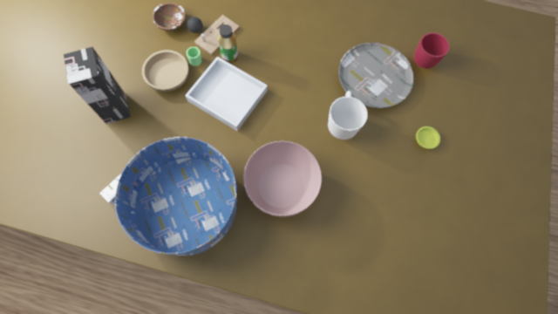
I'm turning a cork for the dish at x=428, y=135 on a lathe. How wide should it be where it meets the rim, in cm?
5 centimeters
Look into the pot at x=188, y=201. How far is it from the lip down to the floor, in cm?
10 centimeters
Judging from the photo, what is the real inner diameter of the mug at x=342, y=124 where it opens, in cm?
8 centimeters
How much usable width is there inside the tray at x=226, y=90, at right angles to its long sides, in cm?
12 centimeters
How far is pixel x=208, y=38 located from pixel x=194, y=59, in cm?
8 centimeters
